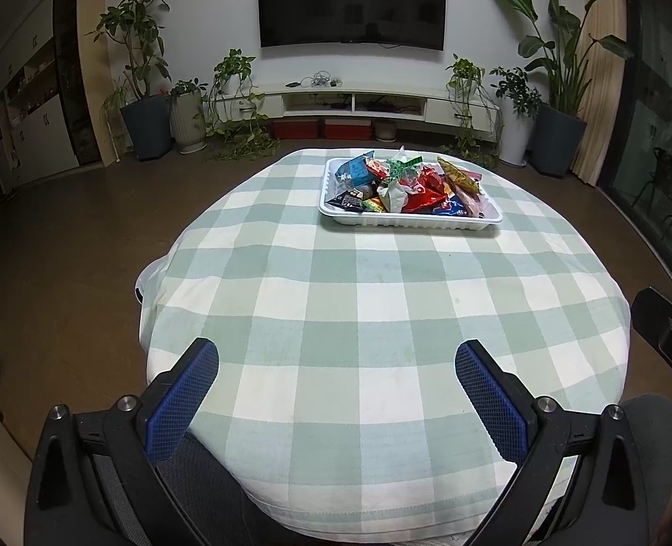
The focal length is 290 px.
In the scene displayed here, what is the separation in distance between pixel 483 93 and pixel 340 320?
215.0 cm

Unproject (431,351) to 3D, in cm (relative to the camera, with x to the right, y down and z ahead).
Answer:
(9.4, 7.7, 26.7)

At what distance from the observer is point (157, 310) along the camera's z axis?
0.291 m

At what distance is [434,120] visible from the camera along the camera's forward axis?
1726 mm

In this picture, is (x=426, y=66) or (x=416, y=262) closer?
(x=416, y=262)

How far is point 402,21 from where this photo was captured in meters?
1.469

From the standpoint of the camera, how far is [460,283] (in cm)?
33.5

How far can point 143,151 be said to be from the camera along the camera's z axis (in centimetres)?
197.2

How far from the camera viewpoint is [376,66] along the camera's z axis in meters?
1.772

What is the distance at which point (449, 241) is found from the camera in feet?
1.292

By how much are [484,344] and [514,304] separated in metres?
0.081

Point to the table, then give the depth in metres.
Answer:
(345, 334), 0.281 metres

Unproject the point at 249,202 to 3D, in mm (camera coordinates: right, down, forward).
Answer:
(-146, -117, 462)

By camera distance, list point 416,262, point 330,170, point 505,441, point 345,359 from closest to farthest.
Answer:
point 505,441 → point 345,359 → point 416,262 → point 330,170

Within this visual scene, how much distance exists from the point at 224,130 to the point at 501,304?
224.5 centimetres

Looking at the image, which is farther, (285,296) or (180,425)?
(285,296)

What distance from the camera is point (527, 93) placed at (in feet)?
4.783

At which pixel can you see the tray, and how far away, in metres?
(408, 224), 0.413 metres

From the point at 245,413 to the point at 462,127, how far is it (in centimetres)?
210.5
